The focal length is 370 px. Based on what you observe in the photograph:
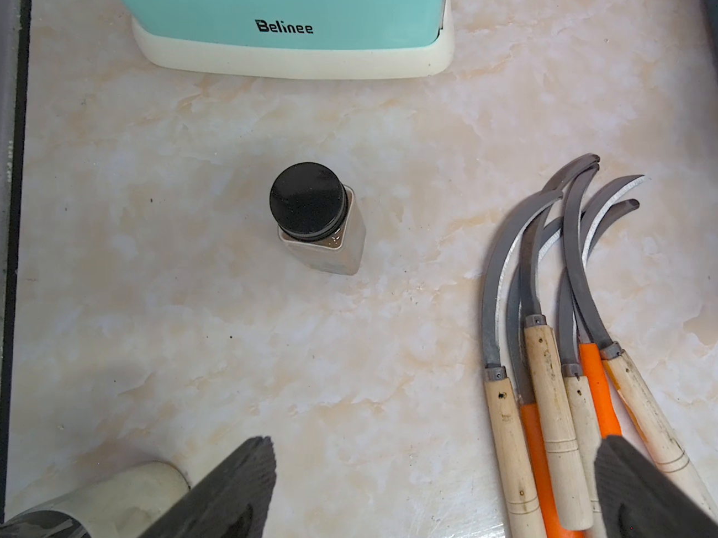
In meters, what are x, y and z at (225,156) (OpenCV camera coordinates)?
(-0.110, -0.092, 0.346)

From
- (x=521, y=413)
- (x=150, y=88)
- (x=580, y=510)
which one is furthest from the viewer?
(x=150, y=88)

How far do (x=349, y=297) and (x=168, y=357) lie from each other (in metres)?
0.140

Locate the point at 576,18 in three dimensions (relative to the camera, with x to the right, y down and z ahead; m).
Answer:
(0.230, -0.249, 0.344)

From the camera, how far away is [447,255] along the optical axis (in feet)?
1.011

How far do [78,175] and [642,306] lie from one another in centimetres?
48.6

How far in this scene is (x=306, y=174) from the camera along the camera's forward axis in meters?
0.222

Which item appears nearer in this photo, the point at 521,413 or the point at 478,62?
the point at 521,413

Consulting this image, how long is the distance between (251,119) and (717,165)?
445mm

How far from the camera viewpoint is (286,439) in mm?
294

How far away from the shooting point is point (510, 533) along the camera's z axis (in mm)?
262

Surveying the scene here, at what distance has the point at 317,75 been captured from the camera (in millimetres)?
336

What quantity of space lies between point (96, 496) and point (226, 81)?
0.995 feet

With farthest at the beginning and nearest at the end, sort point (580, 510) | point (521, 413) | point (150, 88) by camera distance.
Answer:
point (150, 88)
point (521, 413)
point (580, 510)

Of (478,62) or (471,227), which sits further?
(478,62)

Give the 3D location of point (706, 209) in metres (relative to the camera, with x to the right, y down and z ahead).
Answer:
(0.326, -0.052, 0.290)

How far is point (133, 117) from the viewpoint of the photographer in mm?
362

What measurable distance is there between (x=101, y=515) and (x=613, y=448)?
255 millimetres

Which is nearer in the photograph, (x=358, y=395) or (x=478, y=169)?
(x=358, y=395)

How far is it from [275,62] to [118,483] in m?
0.302

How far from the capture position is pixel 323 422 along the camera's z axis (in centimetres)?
29.3

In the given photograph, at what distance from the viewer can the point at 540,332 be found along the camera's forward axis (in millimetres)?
266

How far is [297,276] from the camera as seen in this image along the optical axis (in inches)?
12.51
